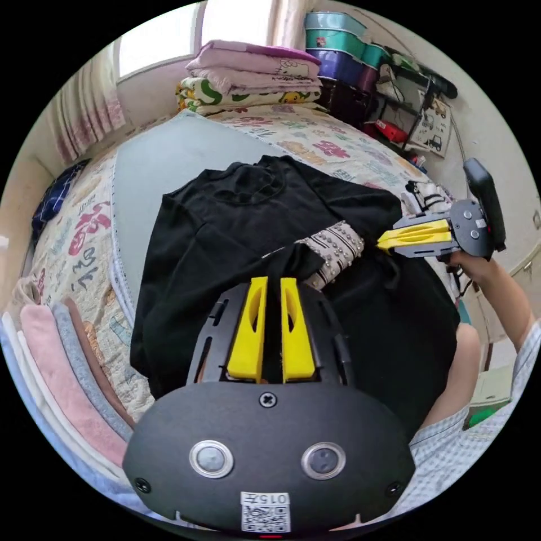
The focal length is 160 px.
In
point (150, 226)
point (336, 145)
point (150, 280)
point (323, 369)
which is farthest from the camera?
point (336, 145)

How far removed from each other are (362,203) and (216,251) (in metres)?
0.296

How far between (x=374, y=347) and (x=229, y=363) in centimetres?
21.7

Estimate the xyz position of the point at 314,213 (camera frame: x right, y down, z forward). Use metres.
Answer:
(0.078, -0.113, 0.270)

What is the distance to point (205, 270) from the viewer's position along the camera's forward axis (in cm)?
20.3

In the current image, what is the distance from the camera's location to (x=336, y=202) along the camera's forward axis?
0.279 meters

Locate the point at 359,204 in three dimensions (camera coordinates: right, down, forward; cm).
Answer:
(17.8, -14.4, 27.7)

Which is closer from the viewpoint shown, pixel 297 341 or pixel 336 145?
pixel 297 341

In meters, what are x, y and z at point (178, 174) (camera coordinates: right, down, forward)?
(-0.231, -0.248, 0.304)

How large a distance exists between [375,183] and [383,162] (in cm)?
31.5

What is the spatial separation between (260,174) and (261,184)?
3.7cm

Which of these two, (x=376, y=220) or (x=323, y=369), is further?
(x=376, y=220)

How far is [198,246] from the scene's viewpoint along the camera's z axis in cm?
21.6

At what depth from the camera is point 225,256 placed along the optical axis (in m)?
0.213

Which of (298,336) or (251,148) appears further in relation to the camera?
(251,148)

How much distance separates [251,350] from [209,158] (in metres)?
0.469

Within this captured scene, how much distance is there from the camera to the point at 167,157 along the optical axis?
344 millimetres

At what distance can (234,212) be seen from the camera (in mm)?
252

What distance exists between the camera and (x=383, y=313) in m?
0.210

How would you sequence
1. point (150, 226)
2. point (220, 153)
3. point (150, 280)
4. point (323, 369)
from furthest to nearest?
point (220, 153) > point (150, 226) > point (150, 280) > point (323, 369)

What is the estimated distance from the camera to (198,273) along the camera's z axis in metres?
0.200

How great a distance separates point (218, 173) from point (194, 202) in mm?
96

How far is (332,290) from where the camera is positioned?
0.218 m
